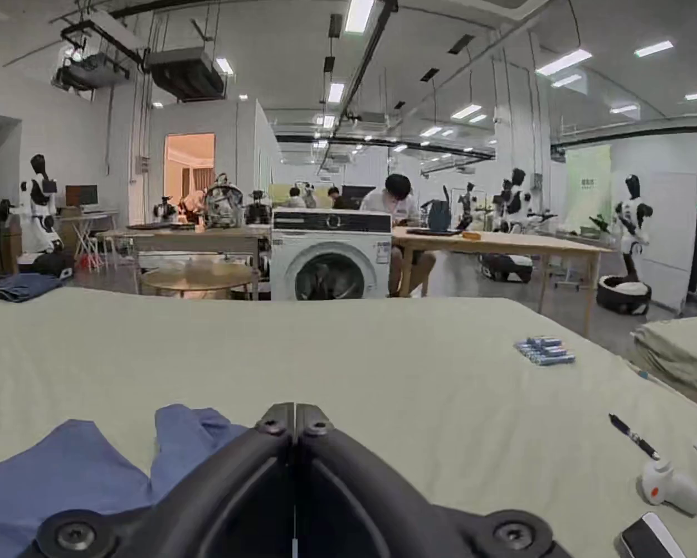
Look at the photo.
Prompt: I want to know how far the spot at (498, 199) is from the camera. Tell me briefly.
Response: 4.99 m, roughly.

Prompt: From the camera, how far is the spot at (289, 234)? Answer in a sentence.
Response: Its depth is about 1.50 m.

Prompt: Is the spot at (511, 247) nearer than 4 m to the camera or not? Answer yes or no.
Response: Yes

